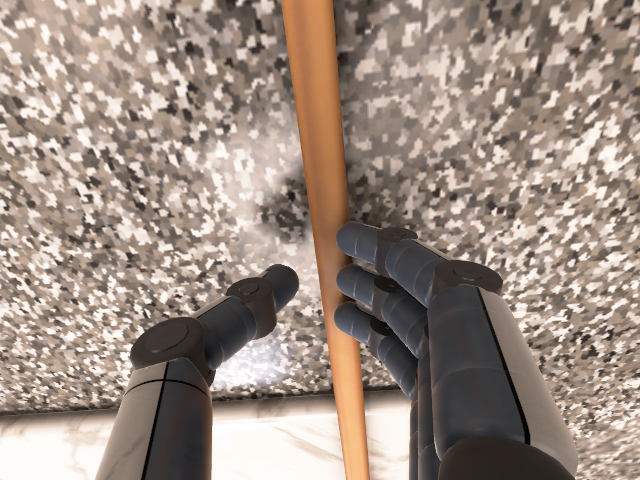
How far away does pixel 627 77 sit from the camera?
12.1 cm

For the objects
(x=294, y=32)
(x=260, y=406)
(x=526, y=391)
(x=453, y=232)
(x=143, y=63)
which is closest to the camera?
(x=526, y=391)

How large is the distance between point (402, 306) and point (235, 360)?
0.156 m

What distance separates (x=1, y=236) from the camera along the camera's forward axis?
0.524 feet

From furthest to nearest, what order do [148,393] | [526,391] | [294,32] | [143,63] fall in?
[143,63] → [294,32] → [148,393] → [526,391]

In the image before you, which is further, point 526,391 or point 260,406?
point 260,406

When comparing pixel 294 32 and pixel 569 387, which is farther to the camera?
pixel 569 387

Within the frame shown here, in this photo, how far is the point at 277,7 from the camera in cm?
11.2

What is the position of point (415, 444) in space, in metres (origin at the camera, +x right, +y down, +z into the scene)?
(0.029, 0.063, 0.080)

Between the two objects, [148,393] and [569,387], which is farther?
[569,387]

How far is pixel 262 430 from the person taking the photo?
0.683ft

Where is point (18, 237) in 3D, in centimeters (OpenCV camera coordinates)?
(-18.6, -0.2, 16.0)

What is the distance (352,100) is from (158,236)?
0.446 ft

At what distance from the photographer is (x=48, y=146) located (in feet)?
0.451

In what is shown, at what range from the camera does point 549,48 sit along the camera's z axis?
117mm

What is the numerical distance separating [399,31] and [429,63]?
1.9 centimetres

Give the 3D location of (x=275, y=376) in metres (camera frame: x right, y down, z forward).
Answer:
(-0.036, 0.110, 0.208)

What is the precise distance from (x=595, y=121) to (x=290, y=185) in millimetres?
157

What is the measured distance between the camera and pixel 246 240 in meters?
0.159

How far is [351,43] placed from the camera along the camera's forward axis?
117mm

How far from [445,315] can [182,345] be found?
77 mm

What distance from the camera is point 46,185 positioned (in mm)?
146

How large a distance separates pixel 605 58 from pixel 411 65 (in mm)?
88
